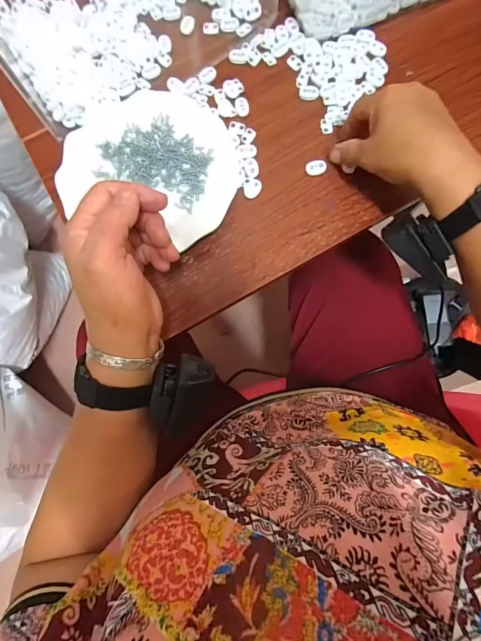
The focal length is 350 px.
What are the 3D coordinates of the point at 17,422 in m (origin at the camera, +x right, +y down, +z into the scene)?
(-0.418, 0.191, 0.650)

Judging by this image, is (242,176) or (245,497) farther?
(242,176)

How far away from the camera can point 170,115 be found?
382 mm

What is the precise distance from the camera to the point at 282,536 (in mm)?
192

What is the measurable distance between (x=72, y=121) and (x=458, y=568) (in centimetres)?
49.6

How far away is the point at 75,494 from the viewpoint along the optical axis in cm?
26.3

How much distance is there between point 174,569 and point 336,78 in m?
0.487

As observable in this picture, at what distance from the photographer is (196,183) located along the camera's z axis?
0.375 meters

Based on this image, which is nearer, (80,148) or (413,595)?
(413,595)

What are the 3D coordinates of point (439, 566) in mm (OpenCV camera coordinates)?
(89, 110, 154)

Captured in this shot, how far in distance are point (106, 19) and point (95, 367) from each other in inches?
16.61

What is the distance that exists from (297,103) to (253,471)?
1.280ft

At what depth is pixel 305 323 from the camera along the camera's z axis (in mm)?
477

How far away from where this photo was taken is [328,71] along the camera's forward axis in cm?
39.8

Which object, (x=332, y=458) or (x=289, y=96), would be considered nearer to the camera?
(x=332, y=458)

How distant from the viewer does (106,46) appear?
0.397 m

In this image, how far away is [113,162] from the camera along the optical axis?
0.380m

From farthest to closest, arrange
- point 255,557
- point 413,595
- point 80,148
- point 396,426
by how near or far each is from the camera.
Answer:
point 80,148 > point 396,426 > point 255,557 > point 413,595

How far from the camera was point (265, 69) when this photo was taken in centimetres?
40.5

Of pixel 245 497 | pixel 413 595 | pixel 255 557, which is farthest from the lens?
pixel 245 497

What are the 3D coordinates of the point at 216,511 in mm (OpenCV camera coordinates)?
(-15, 120, 218)

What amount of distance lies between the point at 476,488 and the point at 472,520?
1.8 cm

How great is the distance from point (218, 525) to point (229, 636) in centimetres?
5.5
